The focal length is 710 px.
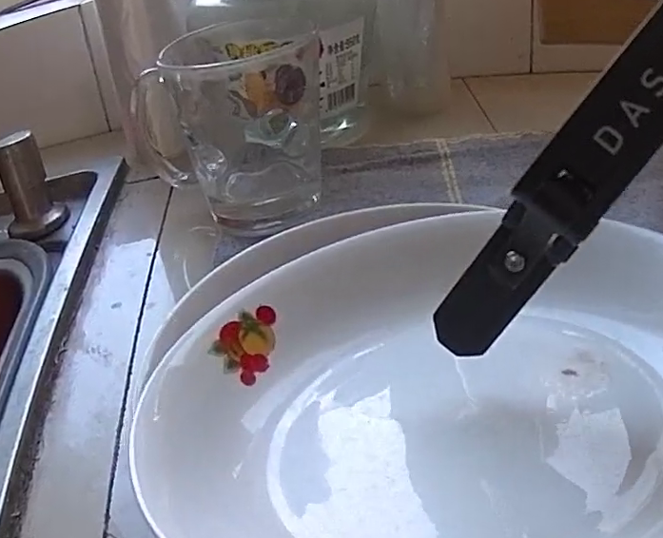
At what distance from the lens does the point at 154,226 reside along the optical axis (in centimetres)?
39.7

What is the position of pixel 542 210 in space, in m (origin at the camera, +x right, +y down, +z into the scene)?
(0.044, -0.013, 0.146)

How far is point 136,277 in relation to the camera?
1.166ft

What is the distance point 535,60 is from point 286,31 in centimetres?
22.6

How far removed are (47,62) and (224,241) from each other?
0.260 metres

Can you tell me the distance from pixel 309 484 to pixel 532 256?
78mm

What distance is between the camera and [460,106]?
484mm

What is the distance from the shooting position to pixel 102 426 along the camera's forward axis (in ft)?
0.891

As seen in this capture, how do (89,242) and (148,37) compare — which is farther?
(148,37)

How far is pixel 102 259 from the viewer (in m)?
0.377

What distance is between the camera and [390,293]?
9.00 inches

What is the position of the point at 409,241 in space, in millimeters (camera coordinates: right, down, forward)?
(25, -9, 231)

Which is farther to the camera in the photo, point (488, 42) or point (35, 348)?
point (488, 42)

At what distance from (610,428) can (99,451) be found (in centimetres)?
18.9

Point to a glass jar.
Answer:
(286, 3)

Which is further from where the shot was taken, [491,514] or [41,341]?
[41,341]

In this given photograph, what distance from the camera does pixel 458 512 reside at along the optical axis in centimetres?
16.1

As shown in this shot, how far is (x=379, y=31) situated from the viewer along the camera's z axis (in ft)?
1.486

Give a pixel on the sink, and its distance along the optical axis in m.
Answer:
(8,276), 0.397 m

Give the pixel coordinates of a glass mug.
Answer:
(239, 136)
